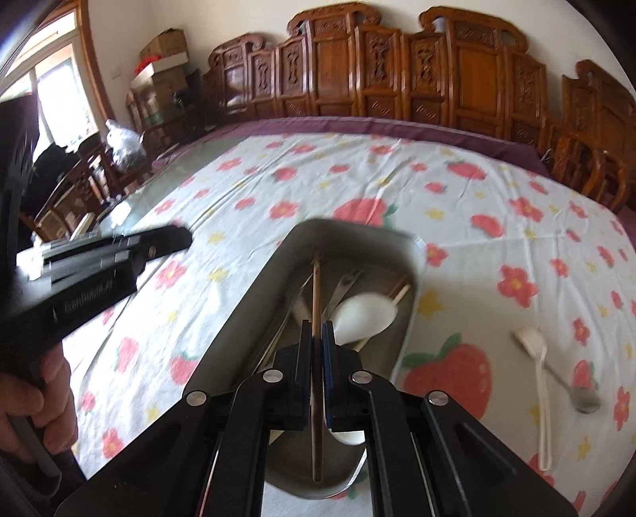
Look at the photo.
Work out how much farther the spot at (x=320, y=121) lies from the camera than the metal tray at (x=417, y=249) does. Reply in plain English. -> Looks like 82.1 centimetres.
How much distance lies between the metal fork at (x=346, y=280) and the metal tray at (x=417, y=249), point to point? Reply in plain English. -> That's roughly 7.9 centimetres.
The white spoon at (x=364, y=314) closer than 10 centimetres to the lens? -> No.
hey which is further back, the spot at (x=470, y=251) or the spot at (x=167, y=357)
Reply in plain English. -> Looks like the spot at (x=470, y=251).
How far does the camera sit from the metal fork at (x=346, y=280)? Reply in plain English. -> It's roughly 23.9 centimetres from the lens.
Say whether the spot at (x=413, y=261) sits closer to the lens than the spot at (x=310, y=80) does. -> Yes.
